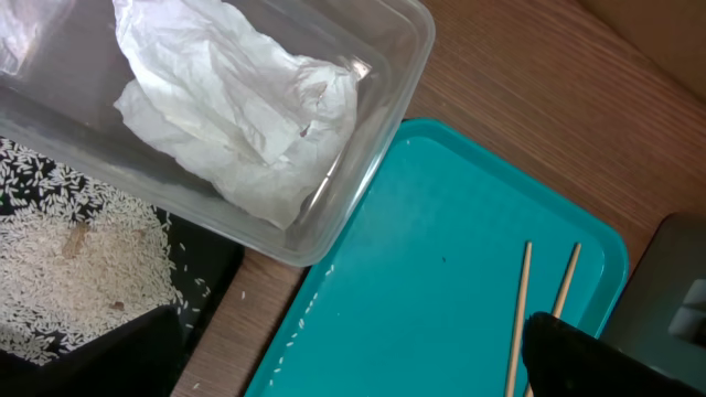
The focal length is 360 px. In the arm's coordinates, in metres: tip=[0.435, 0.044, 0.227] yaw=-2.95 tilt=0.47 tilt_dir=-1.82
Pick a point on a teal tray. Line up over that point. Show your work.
Teal tray: at (403, 307)
Spot straight below the gripper: (306, 245)
Gap right in the image ≈ 0.100 m
Gap up in the image ≈ -0.076 m
Image right, in the arm's axes = (cos(yaw), sin(yaw)) = (cos(-2.95), sin(-2.95)) = (-0.982, -0.190)
Image up, in the arm's axes = (-sin(yaw), cos(yaw)) = (0.190, -0.982)
Move = gap right × image right + gap up × image up = 0.100 × (-0.982, -0.190) + (-0.076) × (0.190, -0.982) = (-0.113, 0.056) m
New position = tip + move = (0.435, 0.044) + (-0.113, 0.056) = (0.322, 0.100) m
Length of the move = √((-0.113)² + 0.056²) = 0.126 m
Lined up already (within 0.02 m)? 0.126 ≥ 0.02, so no
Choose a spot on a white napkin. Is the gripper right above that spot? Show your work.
White napkin: at (238, 106)
Spot straight below the gripper: (306, 245)
Gap right in the image ≈ -0.045 m
Gap up in the image ≈ 0.093 m
Image right, in the arm's axes = (cos(yaw), sin(yaw)) = (cos(-2.95), sin(-2.95)) = (-0.982, -0.190)
Image up, in the arm's axes = (-sin(yaw), cos(yaw)) = (0.190, -0.982)
Move = gap right × image right + gap up × image up = -0.045 × (-0.982, -0.190) + 0.093 × (0.190, -0.982) = (0.062, -0.083) m
New position = tip + move = (0.435, 0.044) + (0.062, -0.083) = (0.497, -0.039) m
Length of the move = √(0.062² + (-0.083)²) = 0.104 m
Lined up (within 0.02 m)? 0.104 ≥ 0.02, so no
